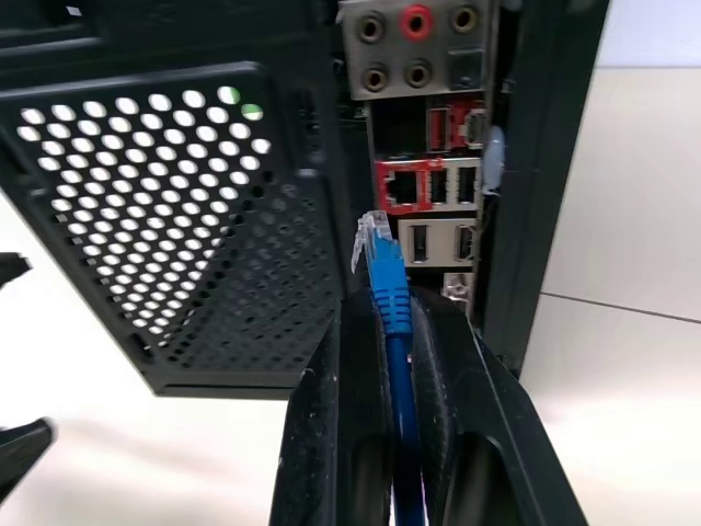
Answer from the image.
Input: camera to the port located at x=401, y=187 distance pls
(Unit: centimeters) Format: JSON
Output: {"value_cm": 13.9}
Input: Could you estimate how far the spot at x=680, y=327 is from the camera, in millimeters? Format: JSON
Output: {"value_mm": 222}
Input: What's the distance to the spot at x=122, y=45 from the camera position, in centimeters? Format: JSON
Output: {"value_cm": 11.5}
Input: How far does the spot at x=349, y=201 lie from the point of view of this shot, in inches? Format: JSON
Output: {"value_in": 5.6}
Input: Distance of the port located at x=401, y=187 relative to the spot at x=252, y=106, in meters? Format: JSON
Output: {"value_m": 0.052}
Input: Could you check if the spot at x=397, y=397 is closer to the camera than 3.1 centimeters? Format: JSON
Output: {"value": false}
